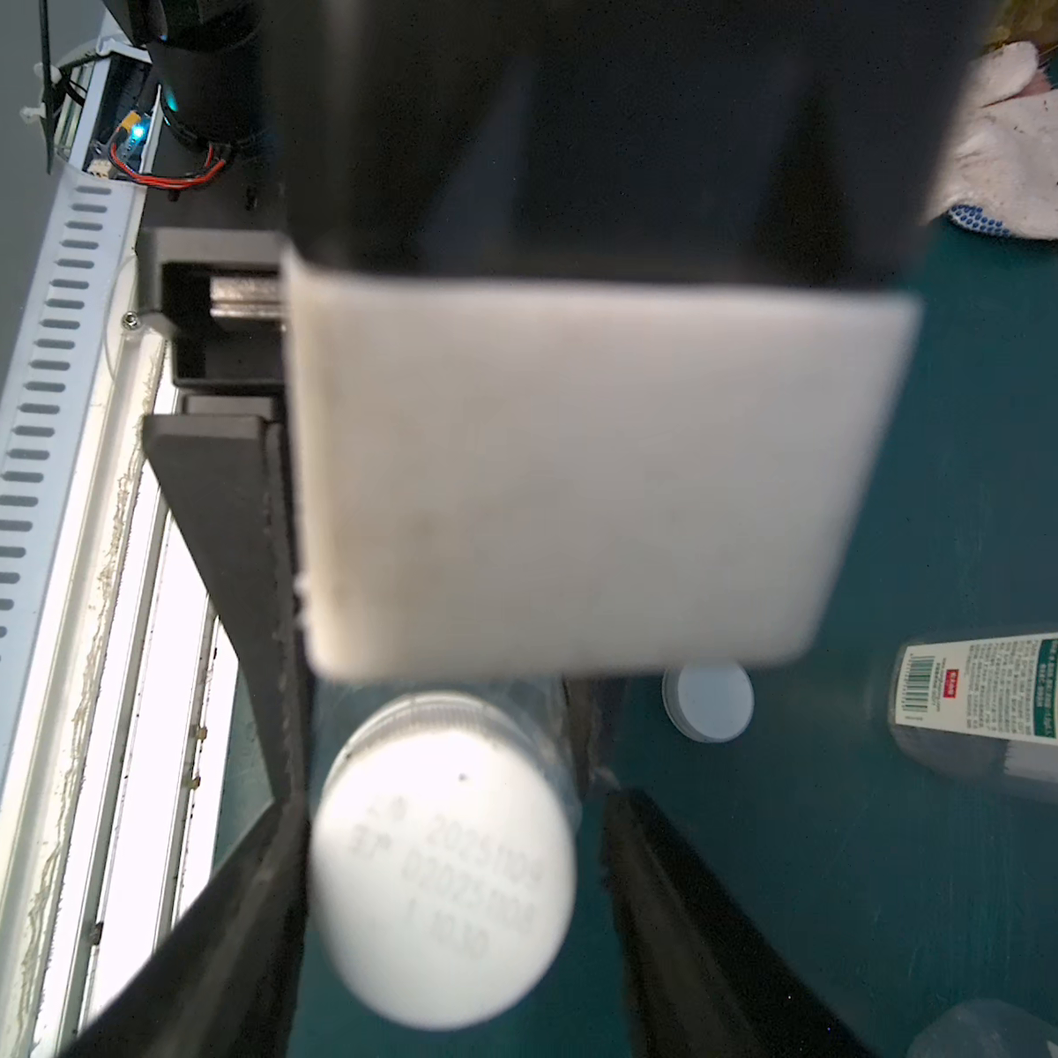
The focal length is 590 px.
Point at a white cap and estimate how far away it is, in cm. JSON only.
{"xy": [443, 831], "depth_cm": 8.2}
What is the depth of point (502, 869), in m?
0.08
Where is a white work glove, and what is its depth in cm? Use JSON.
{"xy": [1037, 170], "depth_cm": 38.7}
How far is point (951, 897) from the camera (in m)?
0.28
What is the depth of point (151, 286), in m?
0.10
